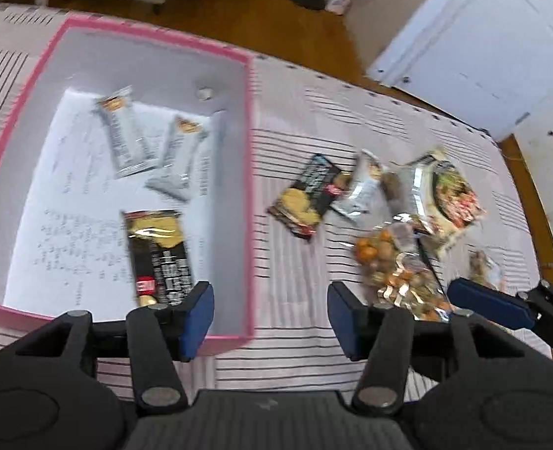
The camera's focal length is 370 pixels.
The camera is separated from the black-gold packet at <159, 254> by 33.2 centimeters.
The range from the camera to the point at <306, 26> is 148.2 centimeters.
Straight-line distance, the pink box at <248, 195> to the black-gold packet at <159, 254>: 10.7 centimeters.
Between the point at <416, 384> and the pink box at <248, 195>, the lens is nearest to the pink box at <248, 195>.
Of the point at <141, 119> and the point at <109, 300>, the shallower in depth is the point at <109, 300>.
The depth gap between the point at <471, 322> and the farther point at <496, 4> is 98.4 centimeters.
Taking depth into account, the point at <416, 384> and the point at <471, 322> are 35.9 centimeters apart.
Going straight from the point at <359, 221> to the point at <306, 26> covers 134.2 centimeters.
